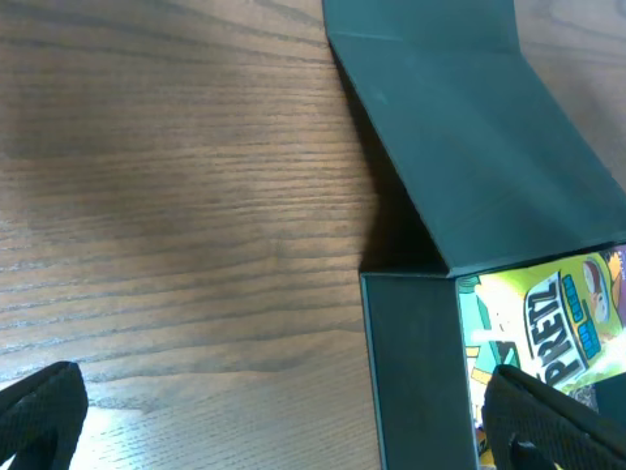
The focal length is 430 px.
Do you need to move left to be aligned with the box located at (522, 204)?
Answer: No
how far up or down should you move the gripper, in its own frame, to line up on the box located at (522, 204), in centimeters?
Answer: 2.5 cm down.
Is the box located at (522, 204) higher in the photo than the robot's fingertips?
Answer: Yes.
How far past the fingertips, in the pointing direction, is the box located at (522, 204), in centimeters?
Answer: 17.0 cm forward.
